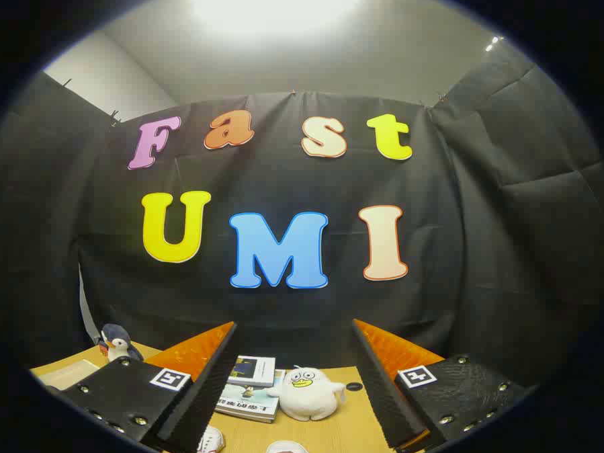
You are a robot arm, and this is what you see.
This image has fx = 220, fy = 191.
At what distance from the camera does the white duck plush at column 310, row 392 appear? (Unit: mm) About 359 millimeters.
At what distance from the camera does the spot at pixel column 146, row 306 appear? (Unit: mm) About 726 millimeters.
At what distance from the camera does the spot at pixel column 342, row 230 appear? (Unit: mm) About 795 millimeters.
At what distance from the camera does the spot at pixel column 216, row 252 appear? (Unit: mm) About 784 millimeters.
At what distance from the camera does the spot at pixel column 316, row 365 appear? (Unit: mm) About 694 millimeters.
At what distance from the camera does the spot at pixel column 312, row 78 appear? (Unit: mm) About 1838 millimeters.
